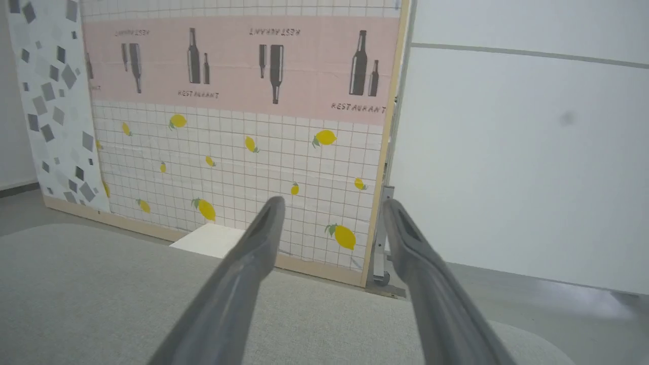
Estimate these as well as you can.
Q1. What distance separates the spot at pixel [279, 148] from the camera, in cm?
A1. 91.5 centimeters.

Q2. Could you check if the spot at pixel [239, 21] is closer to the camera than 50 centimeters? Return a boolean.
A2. False

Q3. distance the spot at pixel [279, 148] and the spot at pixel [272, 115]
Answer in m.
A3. 0.118 meters.

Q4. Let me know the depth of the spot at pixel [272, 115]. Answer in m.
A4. 0.889 meters.

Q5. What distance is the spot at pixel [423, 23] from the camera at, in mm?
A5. 888 millimeters.

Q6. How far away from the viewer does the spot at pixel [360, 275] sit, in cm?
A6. 96.1 centimeters.

